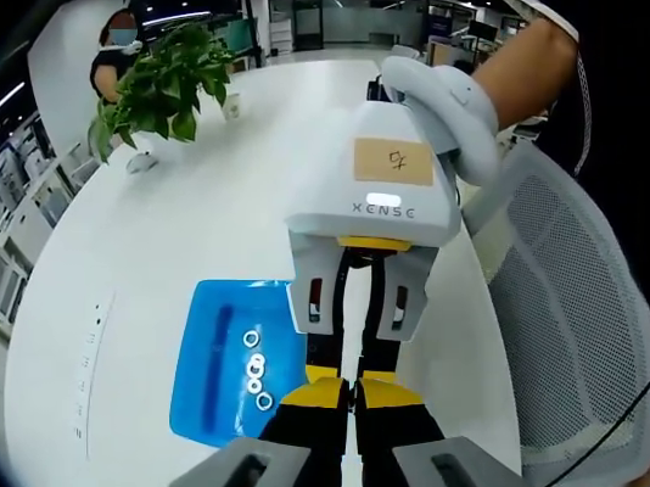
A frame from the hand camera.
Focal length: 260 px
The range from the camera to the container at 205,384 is 8.9 inches.
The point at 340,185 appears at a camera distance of 2.9 inches.
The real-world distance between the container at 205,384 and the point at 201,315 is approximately 3.0 inches.
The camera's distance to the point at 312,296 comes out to 5.8 inches.
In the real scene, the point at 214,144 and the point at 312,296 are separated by 23.9 inches, point to point.
